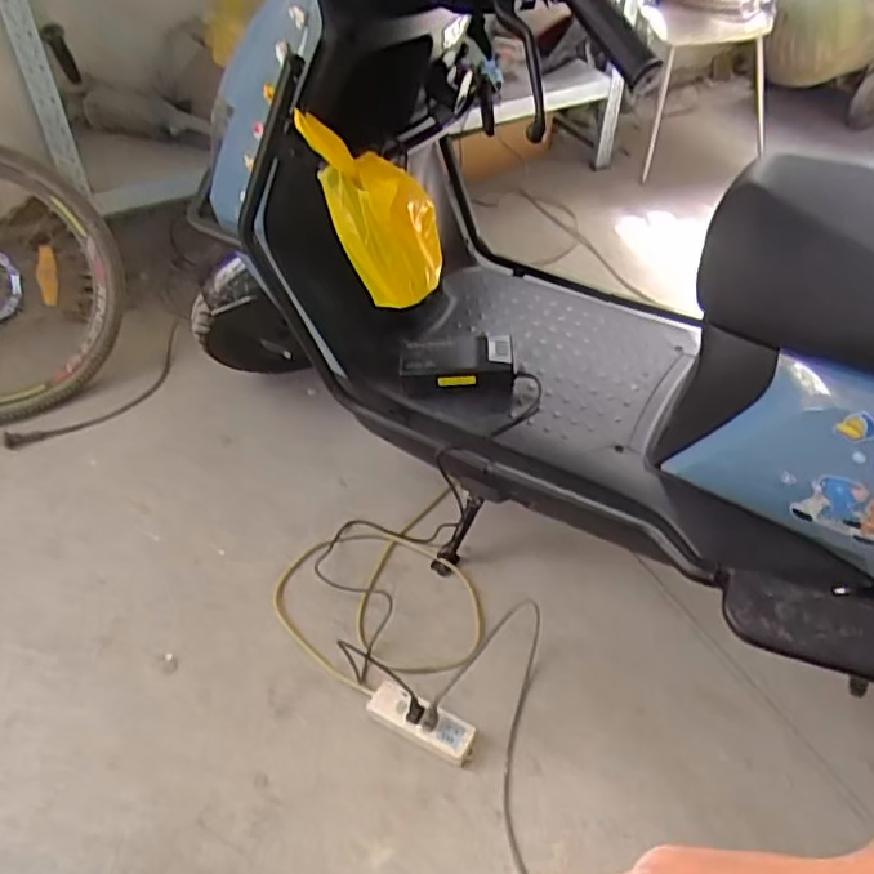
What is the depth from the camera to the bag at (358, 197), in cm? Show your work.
Opposite edges: (309, 112), (387, 308)
Physical span across the view ≈ 25.8 cm
Span in pixels = √((387 - 309)² + (308 - 112)²) = 211 px
Focal length ≈ 770 px
Depth = focal length × physical span / span in pixels = 770 × 25.8 / 211 = 94.2 cm
